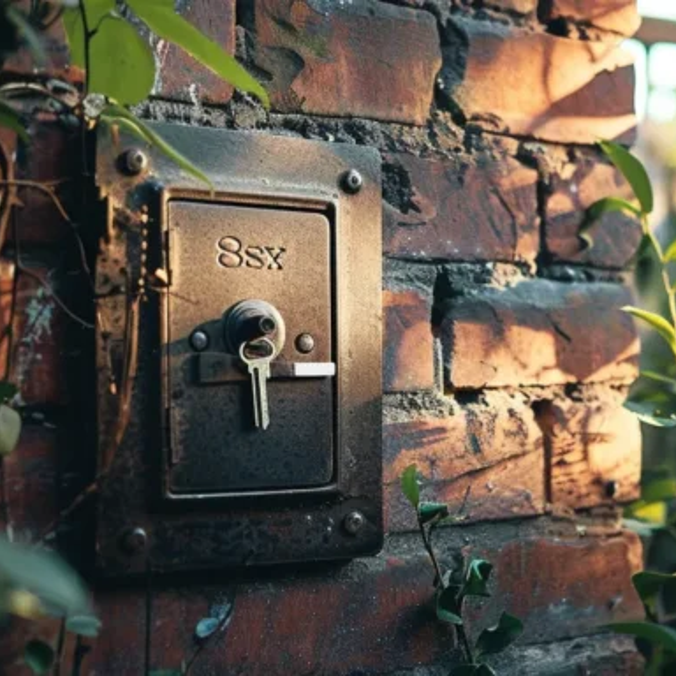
**how wide is the metal key safe box seen at column 240, row 352, more than 12 inches? Reply YES or NO.**
NO

**length the key in lock seen at column 256, row 349 please
[inches] Leave out the unit.**
3.0

**How long is it, the metal key safe box seen at column 240, row 352? [inches] Leave out the unit.**
10.3

**The key in lock seen at column 256, row 349 — depth? [inches] Leave out the unit.**
31.6

**Find the depth of the metal key safe box seen at column 240, row 352. [inches] Leave out the unit.**
31.3

